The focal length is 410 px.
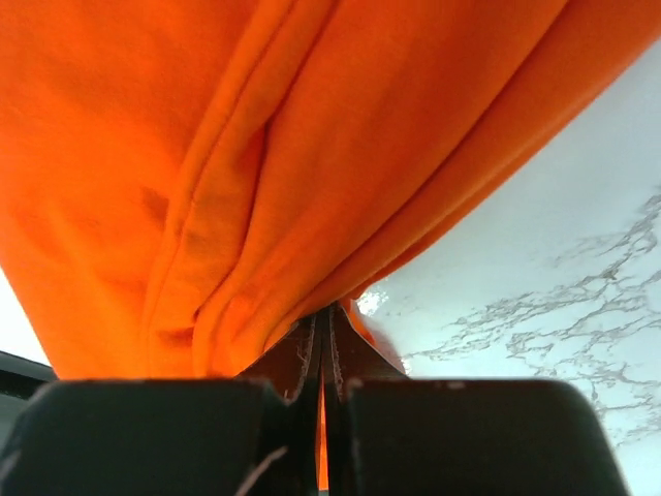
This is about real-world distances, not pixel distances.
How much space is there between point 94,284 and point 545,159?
0.150 meters

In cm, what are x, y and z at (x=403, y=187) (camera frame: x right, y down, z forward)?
(2.1, -1.7, 11.5)

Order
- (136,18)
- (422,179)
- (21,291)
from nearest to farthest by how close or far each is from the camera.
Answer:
(136,18), (422,179), (21,291)

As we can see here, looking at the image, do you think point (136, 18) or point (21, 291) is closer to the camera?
point (136, 18)

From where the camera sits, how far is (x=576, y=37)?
89mm

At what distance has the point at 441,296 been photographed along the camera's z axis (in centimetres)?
15.0

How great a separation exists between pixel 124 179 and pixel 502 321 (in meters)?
0.144

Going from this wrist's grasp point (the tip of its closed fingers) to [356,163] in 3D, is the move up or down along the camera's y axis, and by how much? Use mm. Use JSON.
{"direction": "up", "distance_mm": 44}

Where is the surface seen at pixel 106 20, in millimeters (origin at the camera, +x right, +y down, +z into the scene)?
(-50, -52, 91)

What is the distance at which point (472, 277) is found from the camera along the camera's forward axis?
144mm

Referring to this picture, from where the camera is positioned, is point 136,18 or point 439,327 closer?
point 136,18

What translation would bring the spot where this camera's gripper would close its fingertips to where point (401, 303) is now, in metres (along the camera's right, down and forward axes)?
(0.030, 0.000, 0.005)

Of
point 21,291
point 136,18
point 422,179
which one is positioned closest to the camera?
point 136,18

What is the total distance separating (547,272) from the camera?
5.53 inches

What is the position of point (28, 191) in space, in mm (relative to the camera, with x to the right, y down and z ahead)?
(-90, -17, 120)

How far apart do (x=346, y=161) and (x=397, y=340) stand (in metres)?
0.088

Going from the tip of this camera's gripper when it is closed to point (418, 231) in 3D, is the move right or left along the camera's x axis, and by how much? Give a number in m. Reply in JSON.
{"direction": "right", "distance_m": 0.029}

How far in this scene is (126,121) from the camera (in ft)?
0.348

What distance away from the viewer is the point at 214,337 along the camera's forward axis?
0.148m

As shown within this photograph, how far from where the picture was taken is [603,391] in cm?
18.6

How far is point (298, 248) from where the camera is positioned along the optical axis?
0.125 meters

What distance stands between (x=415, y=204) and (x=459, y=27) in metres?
0.047

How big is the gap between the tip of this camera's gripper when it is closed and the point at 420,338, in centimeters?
4.7

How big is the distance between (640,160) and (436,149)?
5.9cm

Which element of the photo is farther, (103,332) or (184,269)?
(103,332)

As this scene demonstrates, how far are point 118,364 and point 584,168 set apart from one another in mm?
178

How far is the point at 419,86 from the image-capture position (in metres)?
0.099
